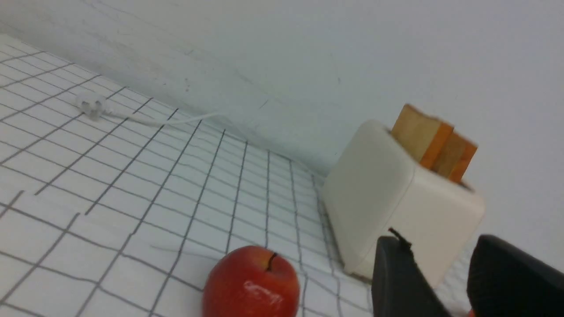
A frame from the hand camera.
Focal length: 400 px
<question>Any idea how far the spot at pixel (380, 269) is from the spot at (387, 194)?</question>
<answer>approximately 38.3 cm</answer>
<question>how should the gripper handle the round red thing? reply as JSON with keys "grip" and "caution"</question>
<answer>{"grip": "gentle, around the sides", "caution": "it's round and may roll, so avoid knocking it"}</answer>
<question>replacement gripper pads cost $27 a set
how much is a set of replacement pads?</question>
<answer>$27</answer>
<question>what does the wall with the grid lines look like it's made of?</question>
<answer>It looks like white glazed ceramic tile.</answer>
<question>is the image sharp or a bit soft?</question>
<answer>It's a bit soft and low-res, with fine details blurred.</answer>
